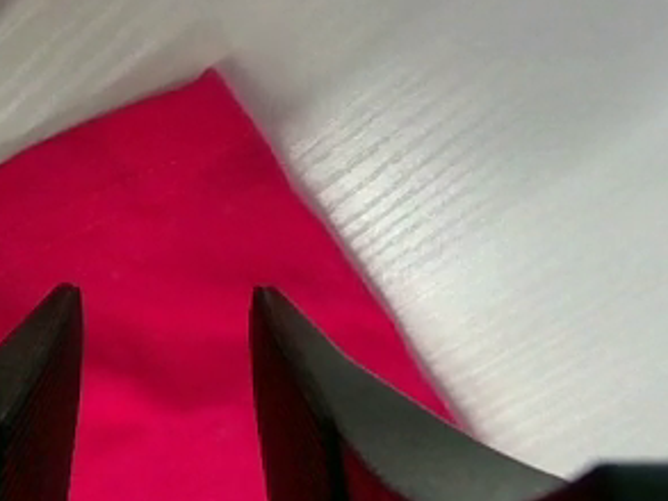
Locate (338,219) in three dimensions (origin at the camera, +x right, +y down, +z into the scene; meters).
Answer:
(0.000, -0.006, 0.179)

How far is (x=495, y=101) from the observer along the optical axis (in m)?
0.170

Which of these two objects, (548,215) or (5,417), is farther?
(548,215)

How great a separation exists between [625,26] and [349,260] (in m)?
0.066

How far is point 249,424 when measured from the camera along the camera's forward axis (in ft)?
0.654

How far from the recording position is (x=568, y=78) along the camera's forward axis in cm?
16.9

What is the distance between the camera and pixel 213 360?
0.620ft

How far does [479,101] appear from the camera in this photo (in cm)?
17.0

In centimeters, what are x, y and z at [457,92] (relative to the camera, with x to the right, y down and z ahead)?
(2.2, -2.9, 16.9)

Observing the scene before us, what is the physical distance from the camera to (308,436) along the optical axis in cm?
9.4

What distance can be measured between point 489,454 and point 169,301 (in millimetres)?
104

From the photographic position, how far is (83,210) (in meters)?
0.169

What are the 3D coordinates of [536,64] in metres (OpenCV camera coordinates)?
(0.036, -0.034, 0.167)

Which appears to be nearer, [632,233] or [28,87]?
[28,87]

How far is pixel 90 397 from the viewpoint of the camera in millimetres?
189

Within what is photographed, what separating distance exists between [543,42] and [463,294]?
54mm

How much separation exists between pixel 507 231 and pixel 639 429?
61 mm

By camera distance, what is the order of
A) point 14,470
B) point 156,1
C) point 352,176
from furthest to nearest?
point 352,176 → point 156,1 → point 14,470

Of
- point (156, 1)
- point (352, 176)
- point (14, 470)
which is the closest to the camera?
point (14, 470)

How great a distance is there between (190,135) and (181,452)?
77 millimetres

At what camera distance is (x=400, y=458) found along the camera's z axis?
0.084 meters

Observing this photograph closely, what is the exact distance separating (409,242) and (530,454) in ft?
0.205

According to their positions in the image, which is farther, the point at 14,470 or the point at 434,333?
the point at 434,333
